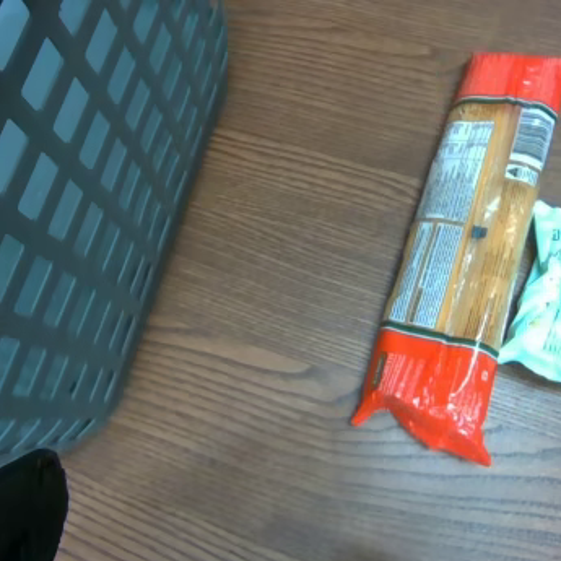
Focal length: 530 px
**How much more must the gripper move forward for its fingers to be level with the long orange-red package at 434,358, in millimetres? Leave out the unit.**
207

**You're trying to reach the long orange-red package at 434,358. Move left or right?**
right

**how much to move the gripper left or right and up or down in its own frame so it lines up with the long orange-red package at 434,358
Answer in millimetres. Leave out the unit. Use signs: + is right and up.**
[63, -109]

